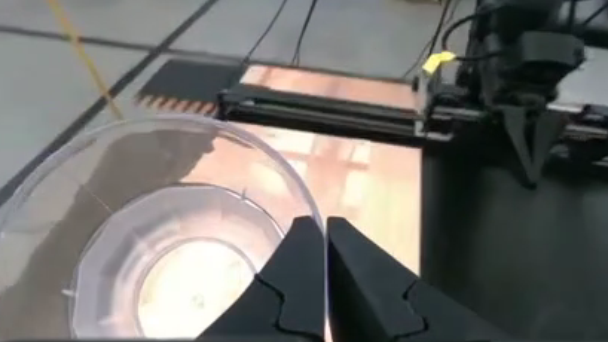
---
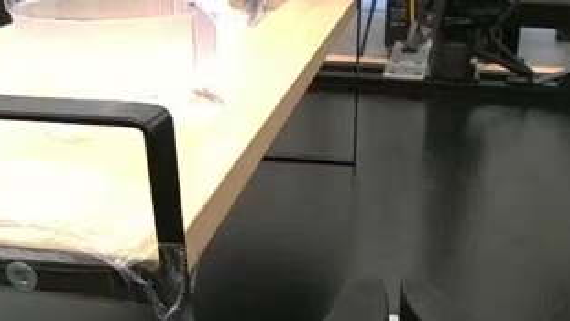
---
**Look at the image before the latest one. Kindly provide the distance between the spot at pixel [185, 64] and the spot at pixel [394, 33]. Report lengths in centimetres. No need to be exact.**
125 centimeters

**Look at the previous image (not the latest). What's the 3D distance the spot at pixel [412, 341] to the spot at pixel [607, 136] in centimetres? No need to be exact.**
73 centimeters

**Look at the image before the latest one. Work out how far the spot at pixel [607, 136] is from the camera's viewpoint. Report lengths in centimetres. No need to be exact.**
67 centimeters

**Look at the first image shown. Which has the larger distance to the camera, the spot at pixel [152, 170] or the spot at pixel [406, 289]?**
the spot at pixel [152, 170]

